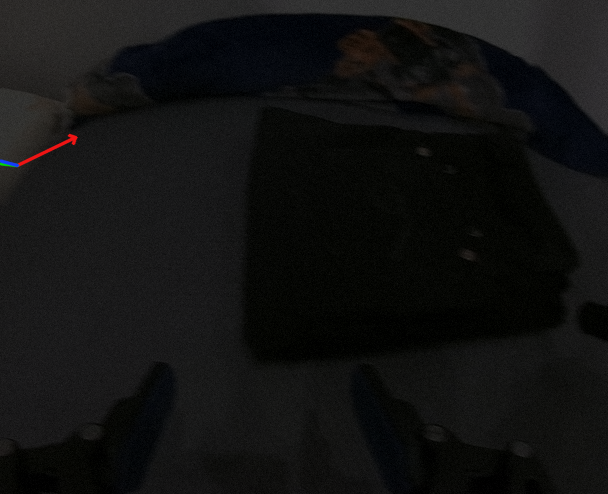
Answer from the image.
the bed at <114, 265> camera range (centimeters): 23
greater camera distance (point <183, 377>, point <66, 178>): point <66, 178>
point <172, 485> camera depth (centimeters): 13
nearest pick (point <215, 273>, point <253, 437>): point <253, 437>
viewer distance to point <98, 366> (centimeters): 17
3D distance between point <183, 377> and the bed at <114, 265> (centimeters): 11
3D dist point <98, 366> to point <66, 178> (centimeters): 25
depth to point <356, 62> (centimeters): 34
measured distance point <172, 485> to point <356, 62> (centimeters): 44
